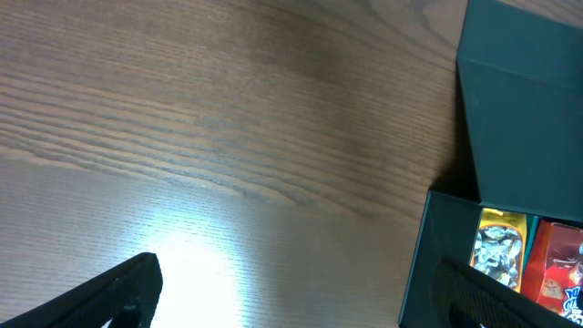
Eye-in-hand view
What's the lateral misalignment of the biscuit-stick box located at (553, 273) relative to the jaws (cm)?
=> right 28.8 centimetres
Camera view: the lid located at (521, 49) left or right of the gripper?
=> right
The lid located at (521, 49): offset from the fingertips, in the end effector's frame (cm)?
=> right 29.0 centimetres, up 4.0 centimetres, forward 32.9 centimetres
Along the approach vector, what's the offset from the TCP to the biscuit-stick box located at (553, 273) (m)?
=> around 0.169 metres
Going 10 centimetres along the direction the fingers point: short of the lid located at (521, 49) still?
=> yes
